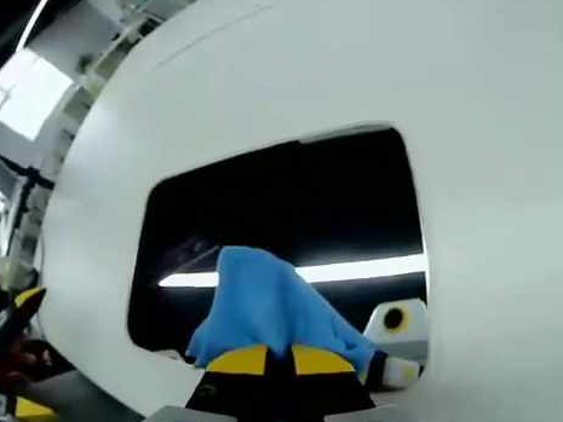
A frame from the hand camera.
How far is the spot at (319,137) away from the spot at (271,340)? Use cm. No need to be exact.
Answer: My estimate is 13 cm.
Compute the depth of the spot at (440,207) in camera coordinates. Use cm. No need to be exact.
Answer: It's roughly 13 cm from the lens.
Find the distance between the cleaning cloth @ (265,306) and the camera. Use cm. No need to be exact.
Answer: About 11 cm from the camera.
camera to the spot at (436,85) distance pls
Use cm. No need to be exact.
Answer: Estimated at 16 cm.
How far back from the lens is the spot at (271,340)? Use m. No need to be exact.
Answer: About 0.10 m.
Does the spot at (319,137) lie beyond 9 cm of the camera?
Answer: yes
